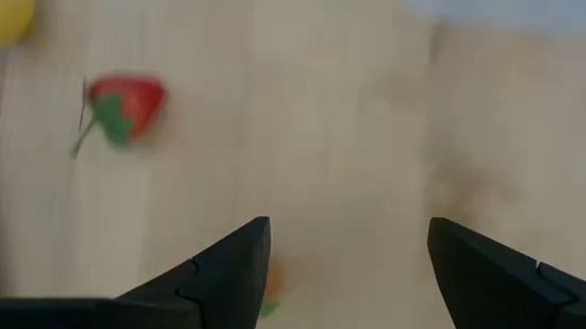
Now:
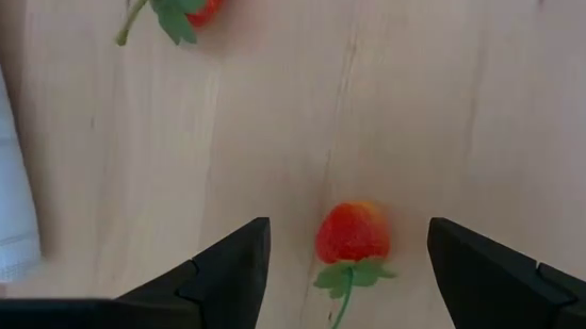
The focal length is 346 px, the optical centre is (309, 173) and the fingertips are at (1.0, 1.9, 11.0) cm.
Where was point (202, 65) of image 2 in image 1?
[138, 162]
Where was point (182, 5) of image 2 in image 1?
[120, 125]
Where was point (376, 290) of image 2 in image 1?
[273, 322]
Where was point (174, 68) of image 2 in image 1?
[115, 166]
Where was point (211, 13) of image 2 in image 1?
[141, 127]
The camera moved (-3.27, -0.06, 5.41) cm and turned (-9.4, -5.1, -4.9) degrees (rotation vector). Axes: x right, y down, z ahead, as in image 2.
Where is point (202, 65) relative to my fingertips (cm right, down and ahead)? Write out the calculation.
Match in image 1: (138, 162)
Lens distortion: small
With the camera's turn undone = (138, 162) rotated by (9.4, 5.1, 4.9) degrees = (175, 93)
Disparity in y = 93 - 65 = 28 px
Pixels from centre = 93 - 173 = -80 px
Depth = (focal length * move down - pixels from centre * move ahead) / disparity = (346 * (-0.06) - (-80) * 5.41) / 28 = (-20.76 - (-432.8)) / 28 = 412.04 / 28 = 14.7 cm
Right of the camera = (x - centre x) * depth / focal length = (202 - 309) * 14.7 / 346 = -4.5 cm
Down from the camera = (y - centre y) * depth / focal length = (65 - 173) * 14.7 / 346 = -4.6 cm
Offset = (right, down, depth) - fingertips = (-4.5, -4.6, 14.7) - (1.0, 1.9, 11.0) = (-5.5, -6.5, 3.7) cm
Would closing now pinch that exact spot? no
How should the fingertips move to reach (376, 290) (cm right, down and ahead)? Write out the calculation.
Match in image 1: (273, 322)
Lens distortion: small
With the camera's turn undone = (273, 322) rotated by (9.4, 5.1, 4.9) degrees = (296, 256)
Disparity in x = 296 - 376 = -80 px
Pixels from centre = 296 - 309 = -13 px
Depth = (focal length * move right - pixels from centre * move ahead) / disparity = (346 * (-3.27) - (-13) * 5.41) / (-80) = (-1131.42 - (-70.33)) / (-80) = -1061.09 / (-80) = 13.3 cm
Right of the camera = (x - centre x) * depth / focal length = (376 - 309) * 13.3 / 346 = 2.6 cm
Down from the camera = (y - centre y) * depth / focal length = (290 - 173) * 13.3 / 346 = 4.5 cm
Offset = (right, down, depth) - fingertips = (2.6, 4.5, 13.3) - (1.0, 1.9, 11.0) = (1.6, 2.6, 2.3) cm
Would closing now pinch that exact spot? no
